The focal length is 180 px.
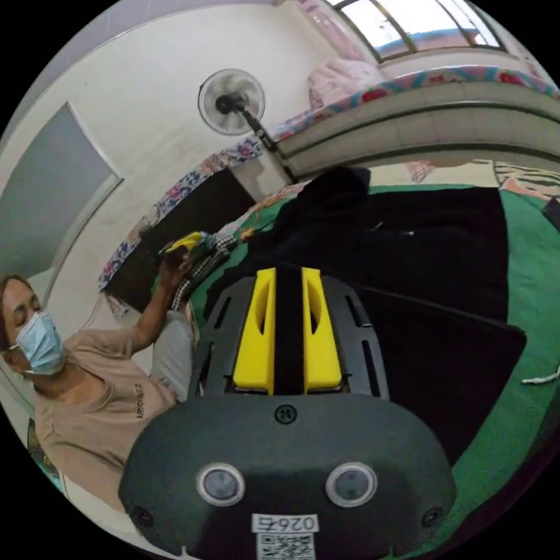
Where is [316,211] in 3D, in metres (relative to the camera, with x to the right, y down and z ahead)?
(0.137, -0.260, 0.653)

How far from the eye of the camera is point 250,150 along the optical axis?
1.670 metres

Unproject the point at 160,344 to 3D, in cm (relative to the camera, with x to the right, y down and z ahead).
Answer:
(-54.9, 29.5, 71.4)

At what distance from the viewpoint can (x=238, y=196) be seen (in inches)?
68.51

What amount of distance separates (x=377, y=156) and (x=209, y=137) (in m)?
1.654

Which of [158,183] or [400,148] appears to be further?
[158,183]

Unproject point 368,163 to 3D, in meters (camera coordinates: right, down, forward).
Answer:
(0.715, -0.957, 1.205)

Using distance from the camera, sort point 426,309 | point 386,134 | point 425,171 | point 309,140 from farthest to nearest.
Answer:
point 309,140, point 386,134, point 425,171, point 426,309

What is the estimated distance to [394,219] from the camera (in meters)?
0.434

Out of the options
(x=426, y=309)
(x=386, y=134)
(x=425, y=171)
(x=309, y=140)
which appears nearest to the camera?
(x=426, y=309)

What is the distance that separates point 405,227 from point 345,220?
8.15 inches

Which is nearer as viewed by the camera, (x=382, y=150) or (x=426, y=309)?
(x=426, y=309)

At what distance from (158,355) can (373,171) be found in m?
1.352

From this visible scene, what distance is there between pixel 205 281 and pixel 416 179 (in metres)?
1.270

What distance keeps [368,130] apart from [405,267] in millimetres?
1346

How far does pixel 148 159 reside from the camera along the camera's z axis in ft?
4.355

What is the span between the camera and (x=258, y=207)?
4.879 ft

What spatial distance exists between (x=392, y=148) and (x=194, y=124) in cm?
190.3

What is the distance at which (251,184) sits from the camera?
5.994 ft

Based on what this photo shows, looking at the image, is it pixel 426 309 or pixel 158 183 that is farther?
pixel 158 183

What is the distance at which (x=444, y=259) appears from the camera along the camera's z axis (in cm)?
28.0

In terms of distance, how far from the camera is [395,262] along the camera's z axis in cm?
36.3

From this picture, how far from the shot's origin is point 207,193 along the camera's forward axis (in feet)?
5.223
